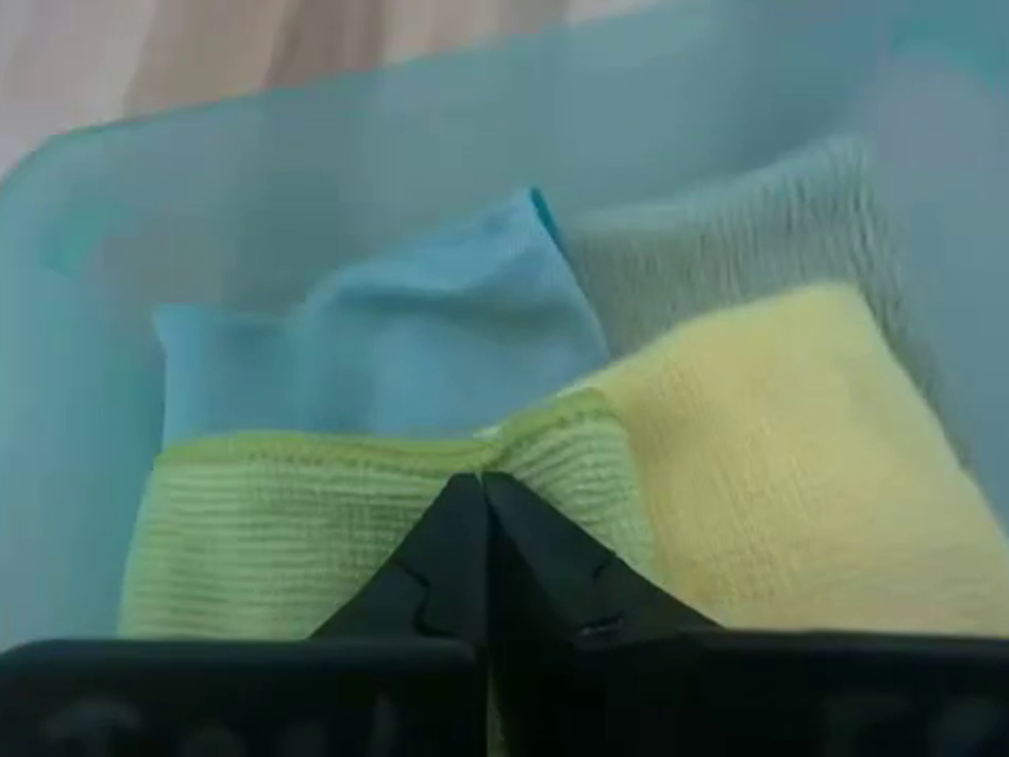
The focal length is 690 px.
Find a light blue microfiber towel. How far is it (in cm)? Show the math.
Pixel: (440, 333)
Opposite edges: (165, 416), (576, 287)
Size in pixels = √((576 − 165)² + (416 − 287)²) = 431 px
Real size ≈ 9.2 cm
Depth = focal length × real size / size in pixels = 690 × 9.2 / 431 = 14.7 cm
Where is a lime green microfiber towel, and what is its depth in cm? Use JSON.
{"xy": [282, 512], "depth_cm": 12.0}
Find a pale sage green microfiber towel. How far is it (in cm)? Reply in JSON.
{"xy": [776, 230], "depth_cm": 16.9}
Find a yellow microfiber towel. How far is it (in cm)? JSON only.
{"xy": [829, 528], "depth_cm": 11.8}
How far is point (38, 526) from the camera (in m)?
0.171
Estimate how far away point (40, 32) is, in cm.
23.3
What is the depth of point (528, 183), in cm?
19.5
